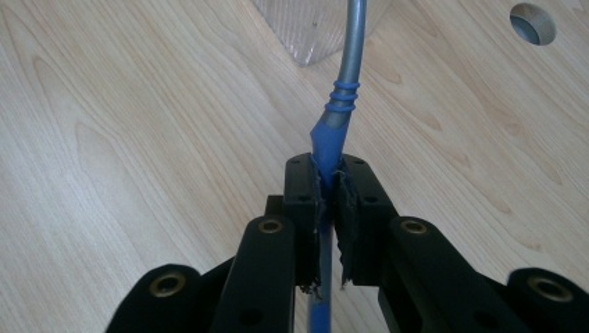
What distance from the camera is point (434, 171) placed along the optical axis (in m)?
0.23

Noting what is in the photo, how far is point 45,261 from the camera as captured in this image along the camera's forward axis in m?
0.18

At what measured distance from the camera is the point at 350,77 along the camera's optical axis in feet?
0.29

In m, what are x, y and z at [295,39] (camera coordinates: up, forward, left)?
(0.093, 0.220, -0.001)

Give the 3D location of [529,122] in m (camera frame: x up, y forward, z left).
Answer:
(0.038, 0.261, -0.206)

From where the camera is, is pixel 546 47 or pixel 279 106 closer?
pixel 279 106

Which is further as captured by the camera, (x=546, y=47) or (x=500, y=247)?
(x=546, y=47)

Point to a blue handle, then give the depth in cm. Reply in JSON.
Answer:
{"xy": [332, 128], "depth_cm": 9.3}

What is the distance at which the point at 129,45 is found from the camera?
0.737 feet

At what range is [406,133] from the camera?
239 mm

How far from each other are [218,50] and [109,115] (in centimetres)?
9.3

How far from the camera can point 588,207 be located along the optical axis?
0.25m

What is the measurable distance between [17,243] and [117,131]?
87 millimetres

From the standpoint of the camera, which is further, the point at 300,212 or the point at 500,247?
the point at 500,247

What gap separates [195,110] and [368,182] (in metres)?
0.17

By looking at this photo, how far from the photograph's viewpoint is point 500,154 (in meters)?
0.25

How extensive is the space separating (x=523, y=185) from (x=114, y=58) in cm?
33.2

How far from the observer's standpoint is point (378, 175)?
22.6 centimetres
